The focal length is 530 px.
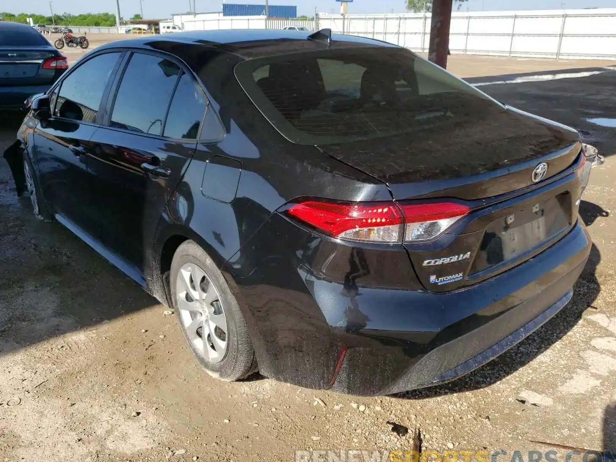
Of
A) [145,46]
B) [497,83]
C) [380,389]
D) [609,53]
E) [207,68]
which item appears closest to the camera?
[380,389]

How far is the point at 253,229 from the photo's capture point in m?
2.18

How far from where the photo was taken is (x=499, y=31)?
103 feet

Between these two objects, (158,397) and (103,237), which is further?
(103,237)

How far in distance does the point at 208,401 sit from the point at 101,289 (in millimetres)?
1514

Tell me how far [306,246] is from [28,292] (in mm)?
2571

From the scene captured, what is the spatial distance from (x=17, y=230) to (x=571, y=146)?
441 cm

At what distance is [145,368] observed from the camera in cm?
289

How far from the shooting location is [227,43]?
2.85 meters

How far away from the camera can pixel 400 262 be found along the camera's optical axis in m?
1.95

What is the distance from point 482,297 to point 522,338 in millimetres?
447

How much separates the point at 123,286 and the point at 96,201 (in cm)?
69

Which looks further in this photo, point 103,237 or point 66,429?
point 103,237

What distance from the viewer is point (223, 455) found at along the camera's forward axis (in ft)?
7.57

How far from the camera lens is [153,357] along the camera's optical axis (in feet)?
9.79

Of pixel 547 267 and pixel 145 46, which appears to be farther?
pixel 145 46

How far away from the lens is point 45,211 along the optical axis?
4.47 metres

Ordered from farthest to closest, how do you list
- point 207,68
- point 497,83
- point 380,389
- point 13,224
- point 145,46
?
point 497,83
point 13,224
point 145,46
point 207,68
point 380,389

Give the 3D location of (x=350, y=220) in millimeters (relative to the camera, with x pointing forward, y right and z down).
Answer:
(1942, 154, -39)

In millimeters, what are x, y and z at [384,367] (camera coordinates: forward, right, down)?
(2059, 297, 527)

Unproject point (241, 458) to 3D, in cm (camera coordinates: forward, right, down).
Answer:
(229, -29, 98)

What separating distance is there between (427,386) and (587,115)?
9.47 metres

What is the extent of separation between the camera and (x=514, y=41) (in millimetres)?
30399
